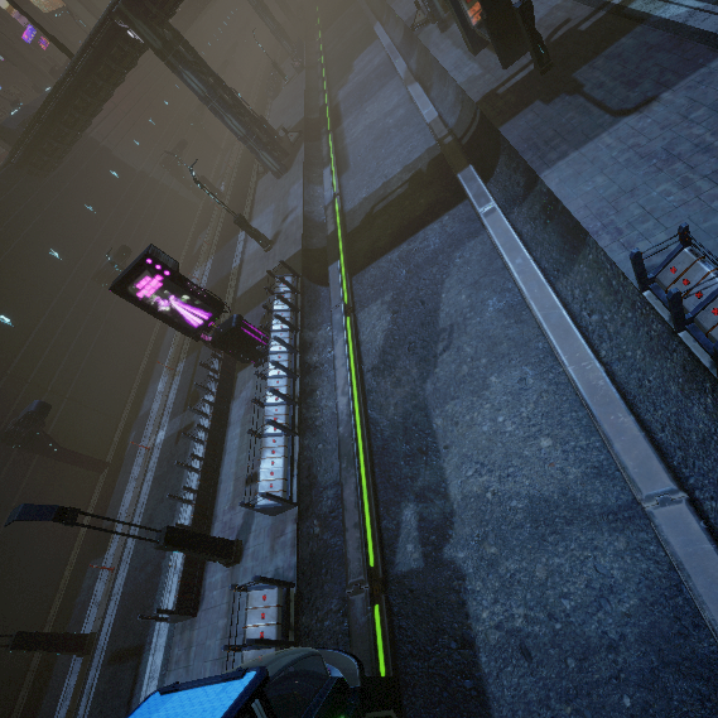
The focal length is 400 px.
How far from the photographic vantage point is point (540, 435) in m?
9.51

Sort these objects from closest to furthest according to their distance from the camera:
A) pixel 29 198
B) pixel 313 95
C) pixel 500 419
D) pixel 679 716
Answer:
pixel 679 716, pixel 500 419, pixel 29 198, pixel 313 95

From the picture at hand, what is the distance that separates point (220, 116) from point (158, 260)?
57.3 ft

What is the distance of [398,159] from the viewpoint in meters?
20.9

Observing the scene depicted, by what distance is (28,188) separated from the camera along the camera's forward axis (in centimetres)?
2598

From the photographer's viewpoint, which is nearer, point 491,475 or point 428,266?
point 491,475

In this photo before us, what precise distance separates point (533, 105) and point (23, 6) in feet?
179

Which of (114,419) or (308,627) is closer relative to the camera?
(308,627)

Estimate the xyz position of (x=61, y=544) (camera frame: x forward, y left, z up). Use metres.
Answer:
(19.34, 13.95, -8.66)

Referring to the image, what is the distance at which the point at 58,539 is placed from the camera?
19.3 metres

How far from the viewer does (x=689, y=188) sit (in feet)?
29.4

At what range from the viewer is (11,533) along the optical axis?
17.9 metres

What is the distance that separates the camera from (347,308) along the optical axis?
54.8 ft

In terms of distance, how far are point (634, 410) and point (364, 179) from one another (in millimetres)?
18572

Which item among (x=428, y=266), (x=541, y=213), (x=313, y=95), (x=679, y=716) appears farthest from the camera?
(x=313, y=95)

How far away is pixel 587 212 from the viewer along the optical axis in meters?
10.4

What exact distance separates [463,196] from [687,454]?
11.9m

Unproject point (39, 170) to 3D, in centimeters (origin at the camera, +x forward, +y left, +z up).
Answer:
(2629, 2107, 1248)

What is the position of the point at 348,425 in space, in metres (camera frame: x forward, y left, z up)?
(12.56, 0.30, -2.04)

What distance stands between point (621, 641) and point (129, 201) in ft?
129

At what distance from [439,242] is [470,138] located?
579 cm

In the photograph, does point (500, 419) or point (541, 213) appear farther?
point (541, 213)

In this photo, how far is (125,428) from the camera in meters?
23.0
